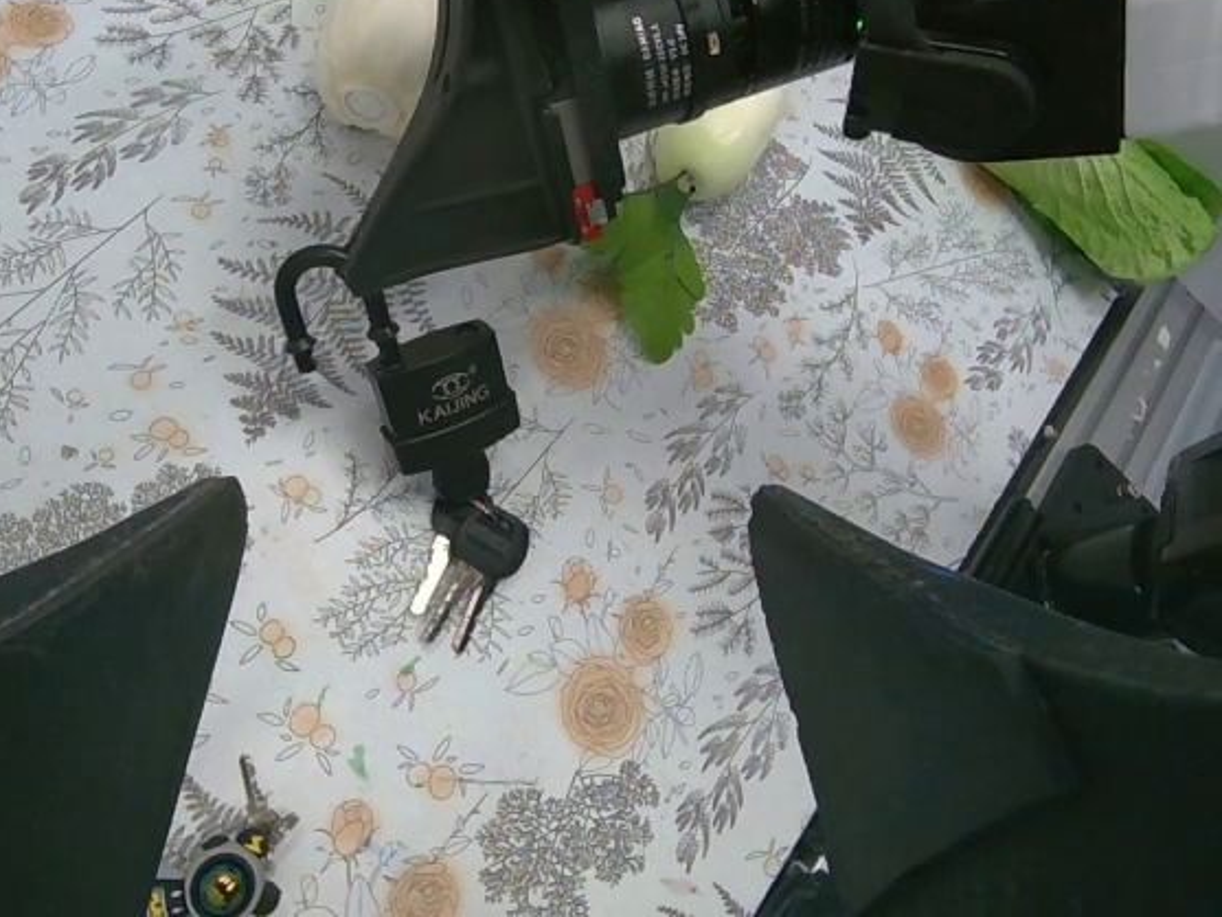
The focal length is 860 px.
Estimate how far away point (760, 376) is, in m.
0.473
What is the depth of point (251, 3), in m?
0.451
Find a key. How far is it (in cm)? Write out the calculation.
Location: (488, 538)
Edge pixels: (472, 631), (484, 500)
Apparent span = √((484 - 472)² + (631 - 500)²) = 132 px
Physical span ≈ 5.6 cm
Distance from the camera = focal length × physical span / apparent span = 860 × 5.6 / 132 = 36.5 cm
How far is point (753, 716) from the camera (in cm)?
40.0
